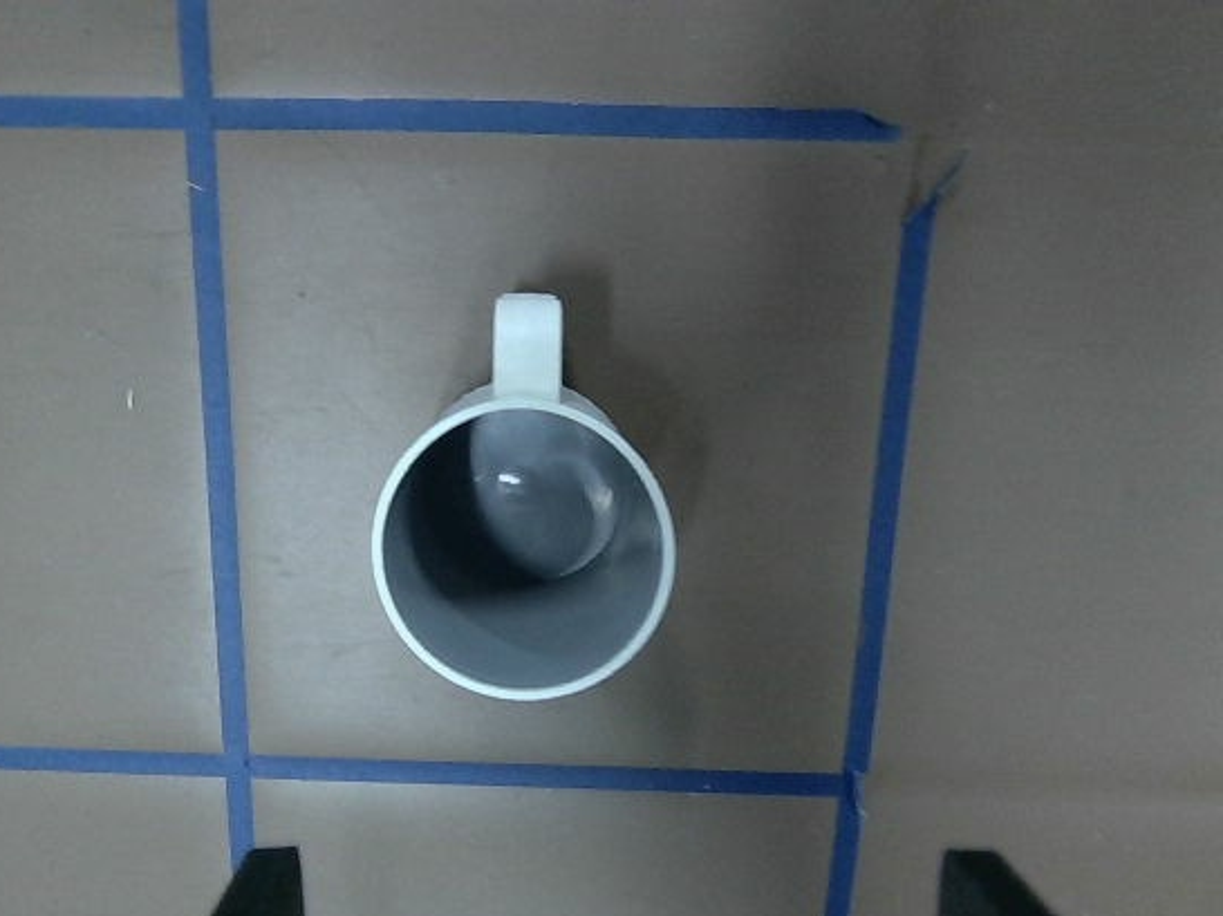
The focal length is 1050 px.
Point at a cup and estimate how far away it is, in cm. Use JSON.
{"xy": [523, 536], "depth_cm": 37.7}
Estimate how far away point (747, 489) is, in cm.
37.2
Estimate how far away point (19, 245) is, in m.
0.353
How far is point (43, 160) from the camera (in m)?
0.345
